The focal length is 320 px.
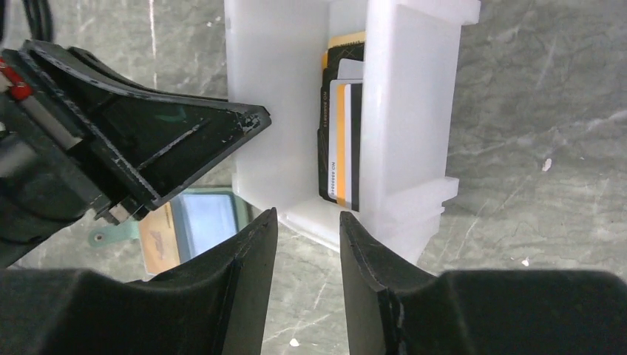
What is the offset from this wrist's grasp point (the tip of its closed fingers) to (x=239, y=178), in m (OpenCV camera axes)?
(-0.046, -0.017, 0.060)

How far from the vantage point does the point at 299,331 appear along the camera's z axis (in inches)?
12.11

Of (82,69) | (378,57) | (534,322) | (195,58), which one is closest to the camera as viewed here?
(534,322)

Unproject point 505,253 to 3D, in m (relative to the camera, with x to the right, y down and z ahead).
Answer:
(0.128, 0.053, 0.219)

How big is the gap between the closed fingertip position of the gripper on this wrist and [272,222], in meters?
0.02

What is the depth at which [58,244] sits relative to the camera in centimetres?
45.8

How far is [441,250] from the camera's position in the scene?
0.776 ft

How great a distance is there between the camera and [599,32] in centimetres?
17.7

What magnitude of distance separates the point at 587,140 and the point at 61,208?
306mm

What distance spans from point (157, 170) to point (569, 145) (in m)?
0.25

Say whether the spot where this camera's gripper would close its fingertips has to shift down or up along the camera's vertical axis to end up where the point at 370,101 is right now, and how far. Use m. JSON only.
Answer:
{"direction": "up", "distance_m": 0.052}

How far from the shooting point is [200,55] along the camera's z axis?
28.8 cm

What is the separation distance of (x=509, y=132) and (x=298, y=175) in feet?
0.47

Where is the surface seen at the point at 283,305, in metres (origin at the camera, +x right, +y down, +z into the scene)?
(-0.035, 0.125, 0.309)

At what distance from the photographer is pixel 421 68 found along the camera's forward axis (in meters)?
0.16

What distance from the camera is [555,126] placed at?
0.634ft

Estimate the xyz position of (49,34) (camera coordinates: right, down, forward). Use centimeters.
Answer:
(-31.0, -16.3, 36.5)

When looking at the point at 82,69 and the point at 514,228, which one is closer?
the point at 82,69

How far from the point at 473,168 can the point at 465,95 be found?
49mm

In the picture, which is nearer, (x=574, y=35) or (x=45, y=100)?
(x=45, y=100)

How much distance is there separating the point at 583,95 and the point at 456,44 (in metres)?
0.08

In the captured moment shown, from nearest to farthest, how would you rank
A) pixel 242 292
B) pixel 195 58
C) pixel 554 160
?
1. pixel 242 292
2. pixel 554 160
3. pixel 195 58

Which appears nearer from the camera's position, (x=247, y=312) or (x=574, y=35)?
(x=247, y=312)

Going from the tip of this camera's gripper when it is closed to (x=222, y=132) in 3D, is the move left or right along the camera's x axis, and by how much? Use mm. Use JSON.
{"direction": "left", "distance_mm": 53}

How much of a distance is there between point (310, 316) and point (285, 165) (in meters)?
0.16

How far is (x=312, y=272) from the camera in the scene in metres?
0.29

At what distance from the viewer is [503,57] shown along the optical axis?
0.645 feet
